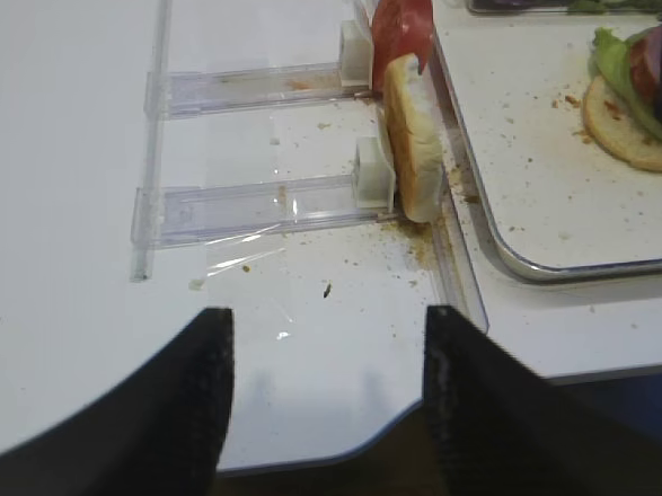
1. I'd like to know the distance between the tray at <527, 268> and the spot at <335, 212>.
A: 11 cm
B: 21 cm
A: 11 cm
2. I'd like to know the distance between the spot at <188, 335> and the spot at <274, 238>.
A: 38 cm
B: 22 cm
B: 22 cm
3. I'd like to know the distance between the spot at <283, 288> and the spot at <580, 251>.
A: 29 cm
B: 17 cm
B: 17 cm
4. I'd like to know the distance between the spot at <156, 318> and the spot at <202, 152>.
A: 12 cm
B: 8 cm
A: 12 cm
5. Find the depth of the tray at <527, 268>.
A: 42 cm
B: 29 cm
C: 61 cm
B: 29 cm
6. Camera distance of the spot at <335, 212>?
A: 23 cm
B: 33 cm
B: 33 cm
